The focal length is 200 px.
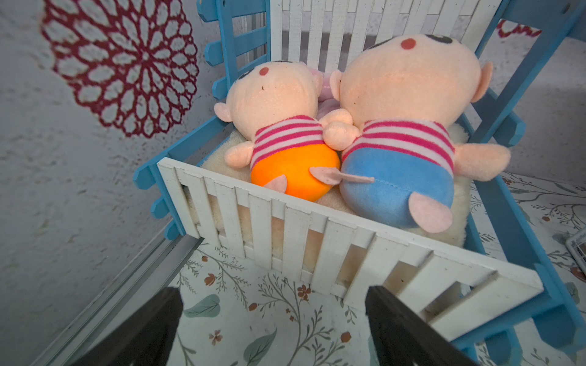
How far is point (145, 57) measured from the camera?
0.229 m

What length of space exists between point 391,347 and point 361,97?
173 millimetres

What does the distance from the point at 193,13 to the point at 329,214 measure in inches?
11.80

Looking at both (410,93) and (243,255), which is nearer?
(410,93)

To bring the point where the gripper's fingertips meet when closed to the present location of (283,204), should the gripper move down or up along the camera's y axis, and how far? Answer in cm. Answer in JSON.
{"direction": "up", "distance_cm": 3.4}

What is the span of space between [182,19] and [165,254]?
27.1 centimetres

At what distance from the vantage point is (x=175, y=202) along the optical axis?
205mm

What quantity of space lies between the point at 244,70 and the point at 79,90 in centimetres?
17.1

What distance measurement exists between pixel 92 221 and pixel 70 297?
0.078 metres

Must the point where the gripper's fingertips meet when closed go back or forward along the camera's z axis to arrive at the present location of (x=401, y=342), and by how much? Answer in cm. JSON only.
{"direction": "back", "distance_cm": 2.5}

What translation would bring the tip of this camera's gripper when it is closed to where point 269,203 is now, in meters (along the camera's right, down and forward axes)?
(-0.007, -0.035, 0.055)

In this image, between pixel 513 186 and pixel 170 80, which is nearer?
pixel 170 80

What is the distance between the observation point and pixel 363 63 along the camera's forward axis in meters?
0.188

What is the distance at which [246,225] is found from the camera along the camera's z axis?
0.192m

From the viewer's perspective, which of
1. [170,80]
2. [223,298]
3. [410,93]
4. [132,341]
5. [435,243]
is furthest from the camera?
[170,80]

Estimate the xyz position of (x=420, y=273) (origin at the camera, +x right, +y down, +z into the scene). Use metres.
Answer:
(0.090, 0.055, 0.130)

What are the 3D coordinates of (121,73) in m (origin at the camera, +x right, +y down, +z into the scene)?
(-0.163, -0.105, 0.212)

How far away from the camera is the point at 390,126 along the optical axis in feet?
0.545

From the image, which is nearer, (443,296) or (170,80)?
(443,296)

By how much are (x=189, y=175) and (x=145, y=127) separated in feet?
0.426

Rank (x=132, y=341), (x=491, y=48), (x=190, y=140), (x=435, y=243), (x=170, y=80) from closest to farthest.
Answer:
(x=132, y=341)
(x=435, y=243)
(x=190, y=140)
(x=170, y=80)
(x=491, y=48)

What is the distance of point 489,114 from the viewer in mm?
191

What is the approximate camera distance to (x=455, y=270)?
0.394ft

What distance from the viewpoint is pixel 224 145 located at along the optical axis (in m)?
0.255

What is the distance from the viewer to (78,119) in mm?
191

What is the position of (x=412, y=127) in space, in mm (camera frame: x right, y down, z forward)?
(104, -39, 158)

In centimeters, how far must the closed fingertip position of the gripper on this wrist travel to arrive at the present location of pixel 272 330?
11.0
